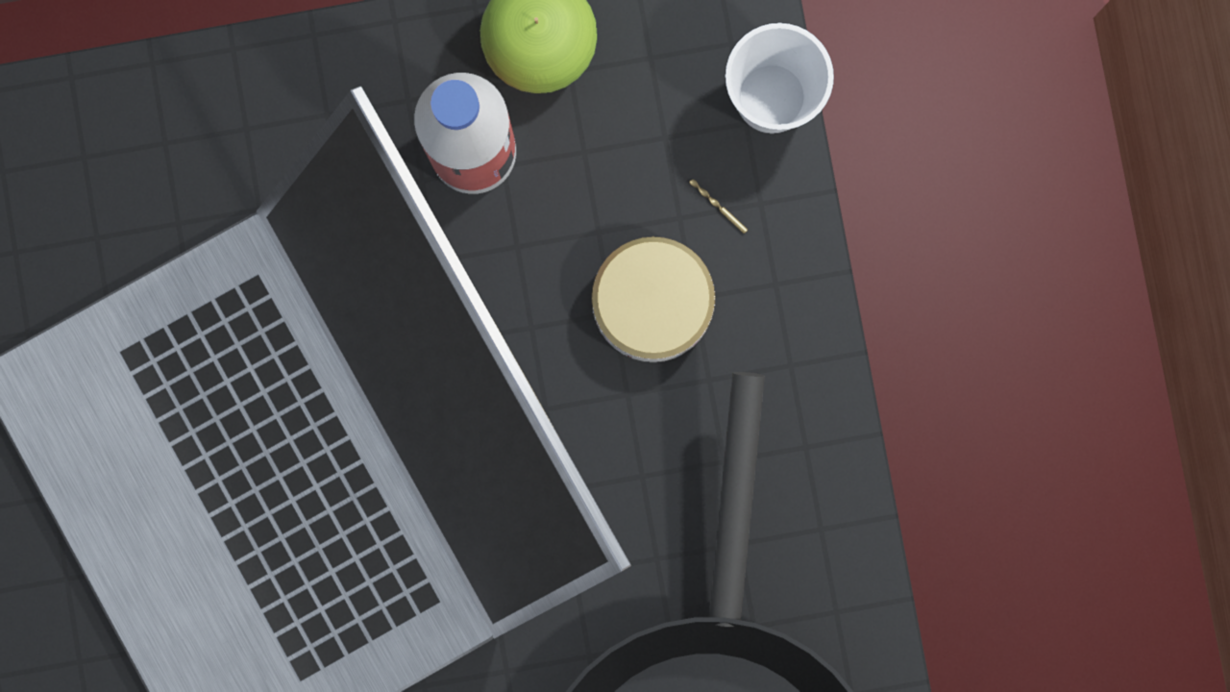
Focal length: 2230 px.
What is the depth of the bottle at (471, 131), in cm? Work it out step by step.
Real span ≈ 5.8 cm
Opposite edges: (423, 147), (508, 119)
Span in the image = sqrt((508 - 423)^2 + (147 - 119)^2) = 89 px
Distance = focal length * real span / span in the image = 2230 * 5.8 / 89 = 145.3 cm
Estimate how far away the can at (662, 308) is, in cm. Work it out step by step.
Real span ≈ 8.5 cm
Opposite edges: (609, 255), (696, 342)
Span in the image = sqrt((696 - 609)^2 + (342 - 255)^2) = 123 px
Distance = focal length * real span / span in the image = 2230 * 8.5 / 123 = 154.1 cm
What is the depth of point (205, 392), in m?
1.561
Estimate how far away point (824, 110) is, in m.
2.198
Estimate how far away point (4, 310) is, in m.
1.578
